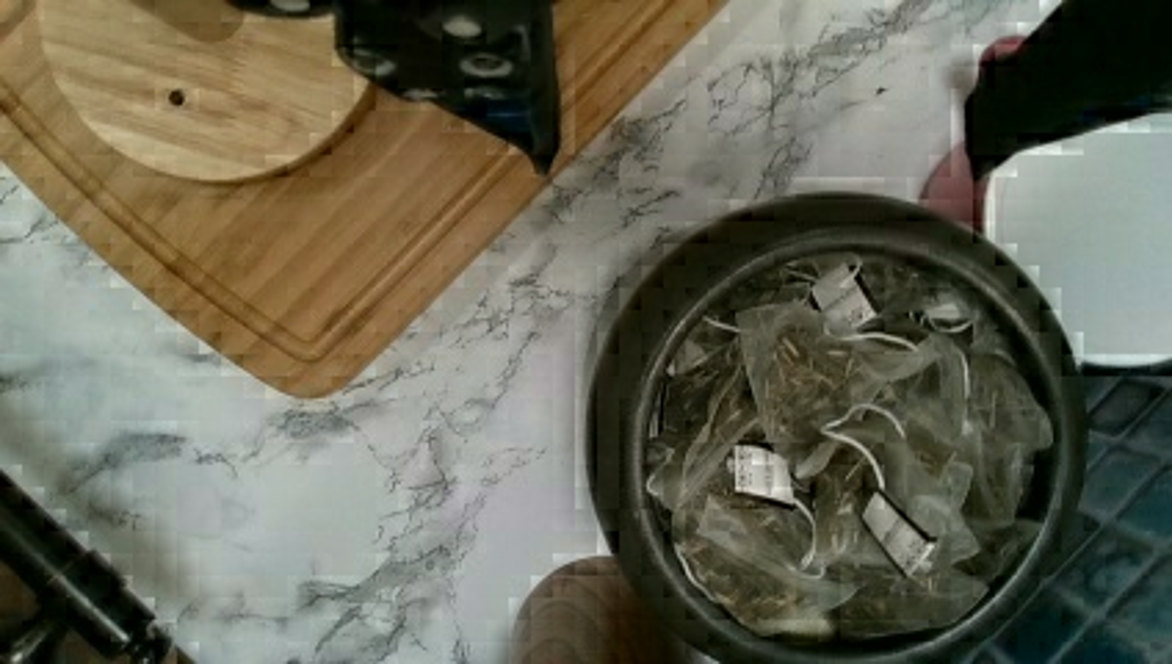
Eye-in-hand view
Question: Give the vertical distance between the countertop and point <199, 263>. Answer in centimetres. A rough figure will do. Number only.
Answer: 2

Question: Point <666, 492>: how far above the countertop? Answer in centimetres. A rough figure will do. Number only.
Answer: 15

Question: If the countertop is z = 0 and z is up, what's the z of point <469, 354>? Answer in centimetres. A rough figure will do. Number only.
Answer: 0

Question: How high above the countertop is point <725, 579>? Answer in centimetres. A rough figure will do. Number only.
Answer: 15

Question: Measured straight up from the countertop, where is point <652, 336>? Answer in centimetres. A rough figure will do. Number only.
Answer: 14

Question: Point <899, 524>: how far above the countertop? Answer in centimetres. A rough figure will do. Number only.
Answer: 18

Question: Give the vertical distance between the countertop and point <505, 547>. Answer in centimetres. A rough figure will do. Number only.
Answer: 0

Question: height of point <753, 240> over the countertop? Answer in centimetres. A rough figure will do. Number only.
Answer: 13

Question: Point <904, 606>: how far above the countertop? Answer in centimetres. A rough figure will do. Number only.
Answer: 15

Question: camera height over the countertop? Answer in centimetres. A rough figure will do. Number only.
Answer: 40

